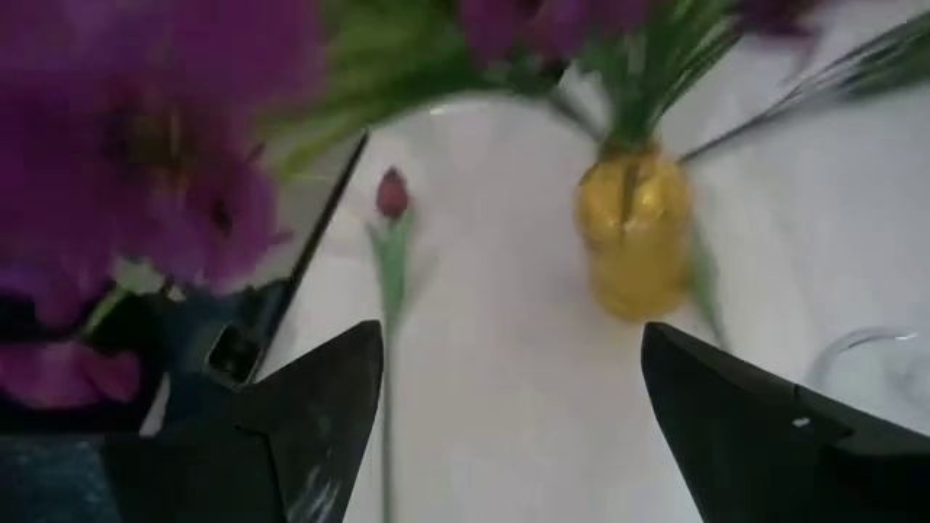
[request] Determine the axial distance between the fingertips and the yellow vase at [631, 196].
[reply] The yellow vase at [631, 196]: 157 millimeters.
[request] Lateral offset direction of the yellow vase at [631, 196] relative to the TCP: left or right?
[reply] The answer is right.
